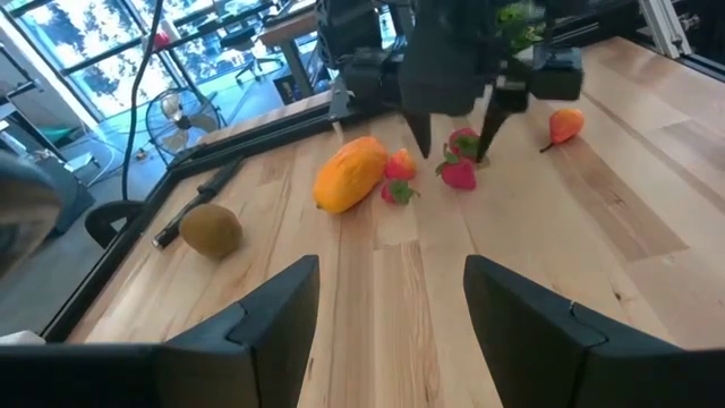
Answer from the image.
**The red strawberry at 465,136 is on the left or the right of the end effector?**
Right.

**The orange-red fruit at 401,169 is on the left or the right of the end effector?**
Right.

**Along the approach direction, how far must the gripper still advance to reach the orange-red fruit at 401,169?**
~0.29m.

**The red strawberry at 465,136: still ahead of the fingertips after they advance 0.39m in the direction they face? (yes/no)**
No.

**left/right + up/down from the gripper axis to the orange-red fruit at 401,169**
Right: 0.03m, then down: 0.04m.

